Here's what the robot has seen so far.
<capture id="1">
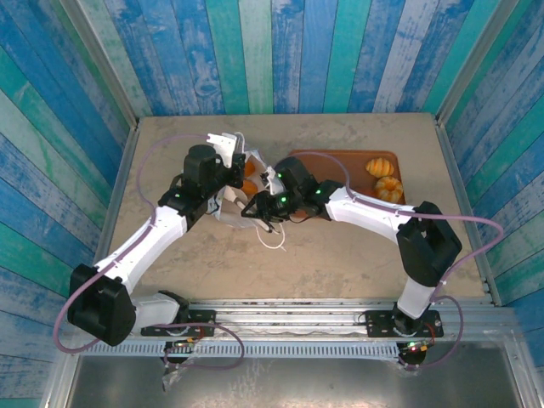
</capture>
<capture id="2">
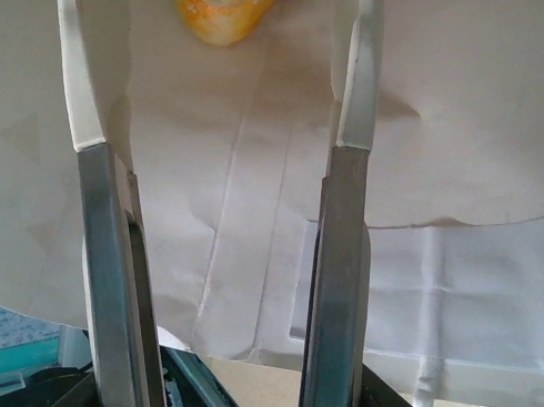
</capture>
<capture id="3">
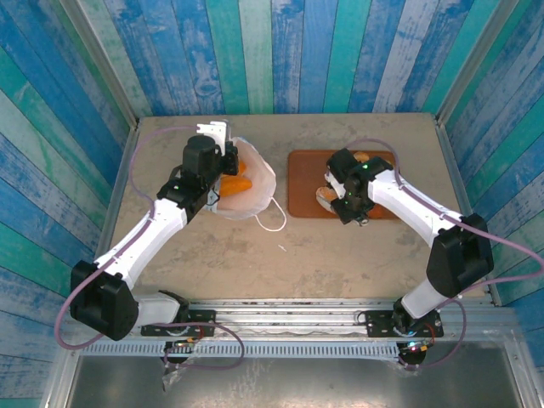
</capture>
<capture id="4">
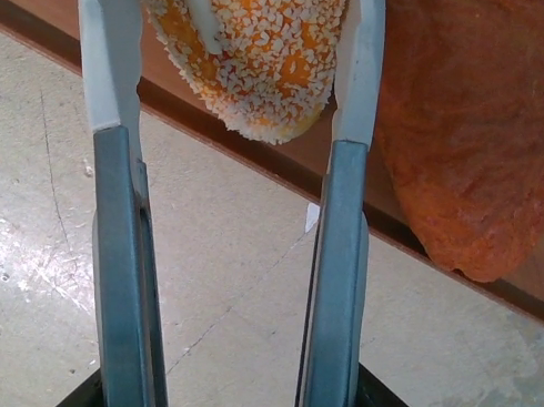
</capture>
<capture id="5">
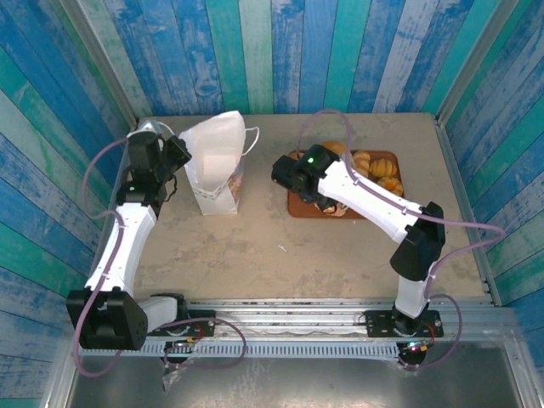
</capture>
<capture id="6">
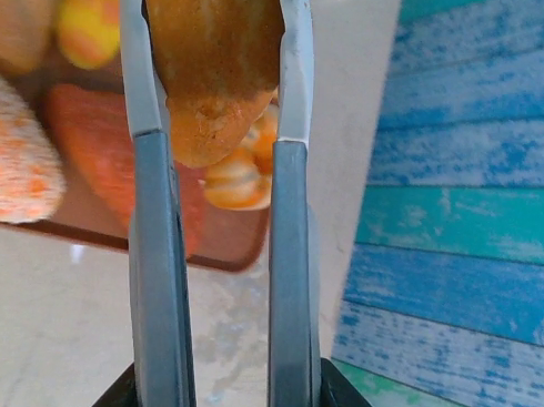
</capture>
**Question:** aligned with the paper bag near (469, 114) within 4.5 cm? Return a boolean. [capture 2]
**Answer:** false

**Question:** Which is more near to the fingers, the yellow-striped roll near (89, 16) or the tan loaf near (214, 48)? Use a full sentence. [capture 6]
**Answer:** Checking the yellow-striped roll near (89, 16) against the tan loaf near (214, 48), the one nearer my gripper is the tan loaf.

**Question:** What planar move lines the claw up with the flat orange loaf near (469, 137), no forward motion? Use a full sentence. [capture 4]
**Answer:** The gripper is lined up with the flat orange loaf near (469, 137) once it moves 7.6 cm to the right and 3.6 cm up.

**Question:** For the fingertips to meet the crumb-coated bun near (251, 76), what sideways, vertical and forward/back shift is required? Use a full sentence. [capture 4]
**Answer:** The TCP reaches the crumb-coated bun near (251, 76) after a tool-frame translation of 0.6 cm to the right, 5.4 cm up and 7.0 cm forward.

